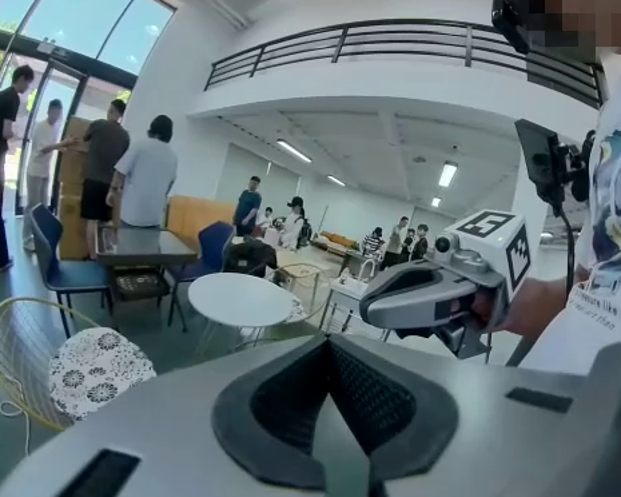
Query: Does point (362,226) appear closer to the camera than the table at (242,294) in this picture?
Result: nope
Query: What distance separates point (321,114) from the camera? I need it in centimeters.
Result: I'd say 280.7 cm.
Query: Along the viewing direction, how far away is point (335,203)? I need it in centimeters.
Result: About 554.5 cm from the camera.
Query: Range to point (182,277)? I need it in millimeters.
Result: The depth is 1362 mm.
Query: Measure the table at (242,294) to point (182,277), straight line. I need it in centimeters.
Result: I get 69.9 cm.
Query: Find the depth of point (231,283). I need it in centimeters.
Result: Point (231,283) sits about 106.4 cm away.
